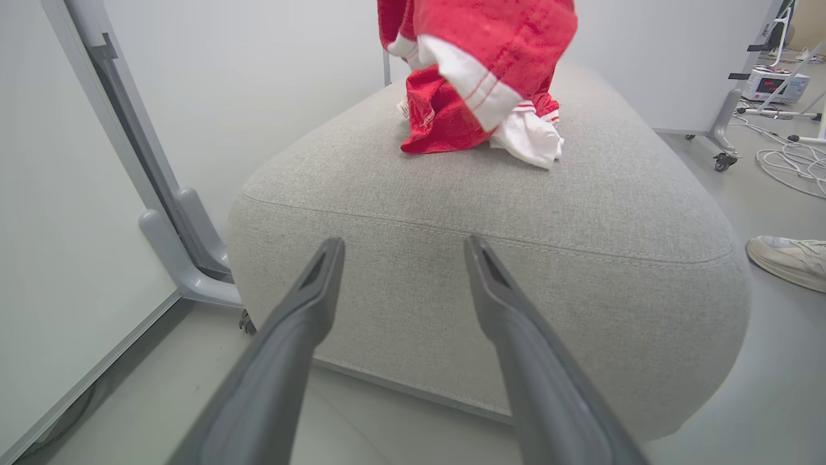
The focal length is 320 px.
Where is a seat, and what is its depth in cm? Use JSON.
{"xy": [490, 206], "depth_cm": 28.5}
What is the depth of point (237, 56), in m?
0.652
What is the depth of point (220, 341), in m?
0.584
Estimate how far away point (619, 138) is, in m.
0.361
